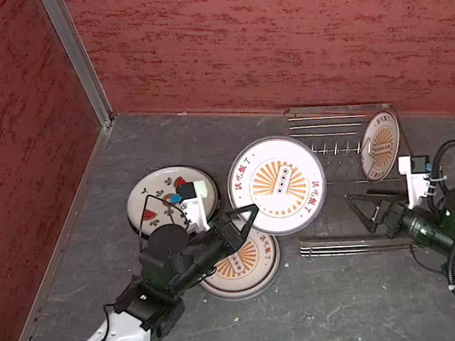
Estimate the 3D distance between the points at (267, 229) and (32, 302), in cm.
59.7
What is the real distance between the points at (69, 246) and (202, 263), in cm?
49.5
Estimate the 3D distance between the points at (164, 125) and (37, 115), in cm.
34.9
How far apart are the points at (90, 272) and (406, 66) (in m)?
0.94
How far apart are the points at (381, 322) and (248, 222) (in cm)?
37.0
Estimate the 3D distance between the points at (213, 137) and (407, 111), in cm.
59.5
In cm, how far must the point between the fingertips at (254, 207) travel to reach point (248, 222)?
3.9
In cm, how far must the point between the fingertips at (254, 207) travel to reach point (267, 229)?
4.9
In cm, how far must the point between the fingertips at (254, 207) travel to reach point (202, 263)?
14.8
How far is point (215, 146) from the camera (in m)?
1.18
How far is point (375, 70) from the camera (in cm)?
114.8
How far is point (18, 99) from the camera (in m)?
0.88
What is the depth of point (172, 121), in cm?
124.3
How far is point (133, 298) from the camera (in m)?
0.61
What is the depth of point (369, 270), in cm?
94.2
